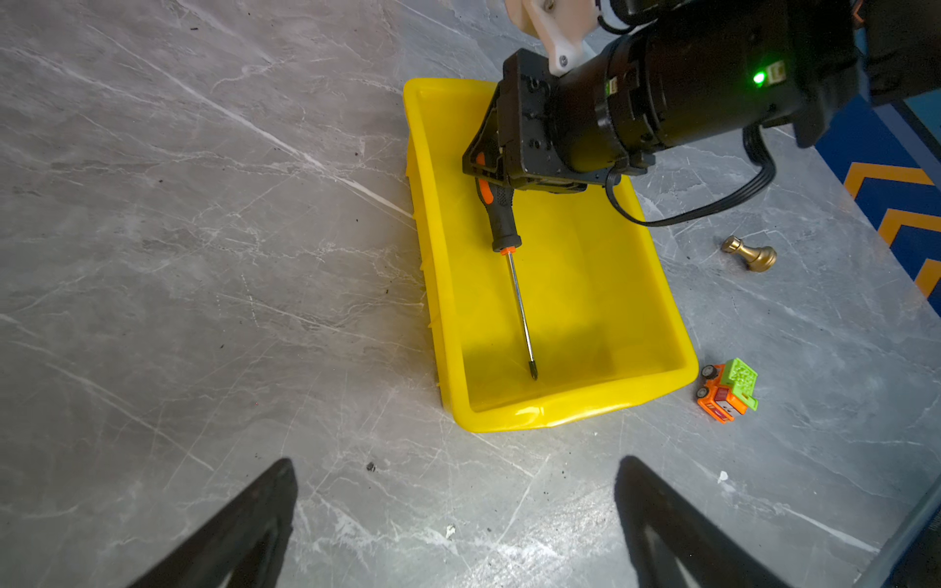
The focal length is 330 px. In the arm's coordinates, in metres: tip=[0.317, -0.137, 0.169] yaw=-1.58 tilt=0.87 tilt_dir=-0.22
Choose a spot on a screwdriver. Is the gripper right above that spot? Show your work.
Screwdriver: at (505, 223)
Where the gripper would land: (407, 451)
Offset right in the picture: about 0.069 m
Offset up in the picture: about 0.161 m
Picture right, in the arm's axes = (cos(yaw), sin(yaw)) = (cos(-1.58), sin(-1.58)) = (-0.009, -1.000)
Picture up, in the arm's axes = (-sin(yaw), cos(yaw)) = (1.000, -0.009)
Move = offset right * picture right + offset up * picture up = 0.069 * (-0.009, -1.000) + 0.161 * (1.000, -0.009) = (0.160, -0.070) m
Goal = tip + move = (0.317, -0.137) + (0.160, -0.070) = (0.477, -0.207) m
Length of the move = sqrt(0.160^2 + (-0.070)^2) = 0.175 m
Lined up (within 0.02 m)? 0.175 >= 0.02, so no
